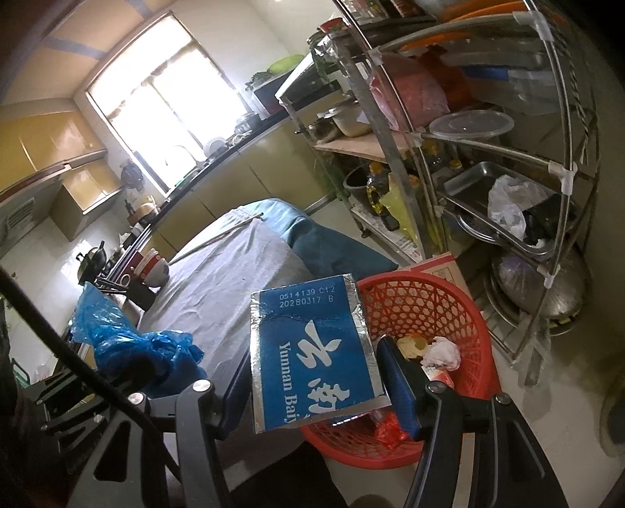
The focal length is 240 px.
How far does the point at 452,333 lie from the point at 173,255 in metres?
1.86

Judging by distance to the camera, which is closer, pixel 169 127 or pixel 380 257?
pixel 380 257

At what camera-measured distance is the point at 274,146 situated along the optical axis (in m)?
1.47

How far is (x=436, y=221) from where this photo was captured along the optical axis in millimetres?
540

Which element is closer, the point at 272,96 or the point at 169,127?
the point at 272,96

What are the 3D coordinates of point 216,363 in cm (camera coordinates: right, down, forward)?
(-13.7, 12.0, 29.3)

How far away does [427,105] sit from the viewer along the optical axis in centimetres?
41.2

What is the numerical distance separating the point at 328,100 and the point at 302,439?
71.17 inches

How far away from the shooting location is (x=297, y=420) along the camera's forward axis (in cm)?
8.0

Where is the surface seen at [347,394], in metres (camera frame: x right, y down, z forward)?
(0.012, 0.047, 0.086)

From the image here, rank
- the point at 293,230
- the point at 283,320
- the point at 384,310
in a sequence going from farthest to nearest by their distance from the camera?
the point at 293,230, the point at 384,310, the point at 283,320

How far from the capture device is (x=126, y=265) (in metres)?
1.08

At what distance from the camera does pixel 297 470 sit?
0.747 ft

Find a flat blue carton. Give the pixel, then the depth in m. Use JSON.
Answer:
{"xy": [313, 351], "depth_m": 0.100}

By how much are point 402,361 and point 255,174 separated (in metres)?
1.70

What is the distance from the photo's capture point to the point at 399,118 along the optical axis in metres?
0.38

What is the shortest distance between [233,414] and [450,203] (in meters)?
0.57

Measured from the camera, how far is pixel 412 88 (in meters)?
0.40
